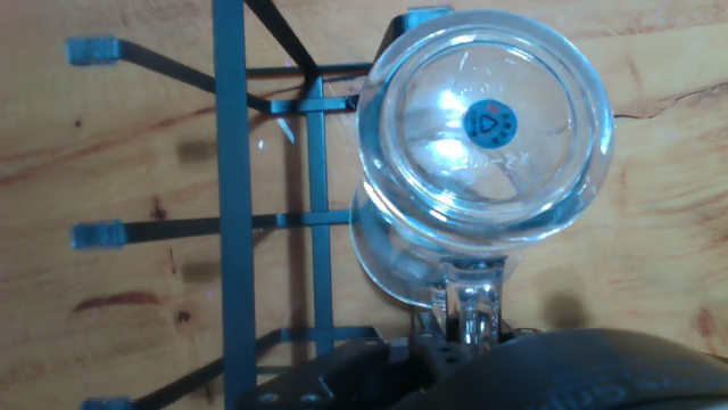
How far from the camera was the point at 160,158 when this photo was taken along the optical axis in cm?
36.5

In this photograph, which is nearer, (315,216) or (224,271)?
(224,271)

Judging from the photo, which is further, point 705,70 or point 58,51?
point 58,51

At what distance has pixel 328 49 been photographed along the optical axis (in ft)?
1.168

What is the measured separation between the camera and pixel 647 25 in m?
0.339

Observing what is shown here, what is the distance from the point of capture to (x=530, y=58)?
146 mm

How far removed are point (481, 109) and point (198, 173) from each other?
0.867 ft

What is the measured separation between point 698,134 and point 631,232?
0.077 metres

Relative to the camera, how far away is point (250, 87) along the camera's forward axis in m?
0.360

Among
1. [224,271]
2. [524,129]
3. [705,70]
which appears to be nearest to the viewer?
[524,129]

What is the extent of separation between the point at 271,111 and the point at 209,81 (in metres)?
0.076

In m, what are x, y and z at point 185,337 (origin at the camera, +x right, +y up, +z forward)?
(-0.129, -0.091, 0.359)

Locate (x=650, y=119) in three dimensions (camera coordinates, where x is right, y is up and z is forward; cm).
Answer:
(18.2, 5.7, 33.8)

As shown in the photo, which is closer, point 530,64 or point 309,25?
point 530,64

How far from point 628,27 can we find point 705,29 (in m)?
0.049

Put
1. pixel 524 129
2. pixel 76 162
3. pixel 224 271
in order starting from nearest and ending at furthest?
pixel 524 129, pixel 224 271, pixel 76 162

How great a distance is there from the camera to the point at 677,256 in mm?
333

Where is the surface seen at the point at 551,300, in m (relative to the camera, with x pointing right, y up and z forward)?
(0.118, -0.061, 0.339)

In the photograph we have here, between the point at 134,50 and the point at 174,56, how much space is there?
0.147m

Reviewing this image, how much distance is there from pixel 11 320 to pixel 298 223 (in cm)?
22.2

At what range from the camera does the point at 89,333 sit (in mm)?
366

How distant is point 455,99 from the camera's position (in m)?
0.147

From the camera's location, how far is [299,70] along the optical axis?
1.170ft
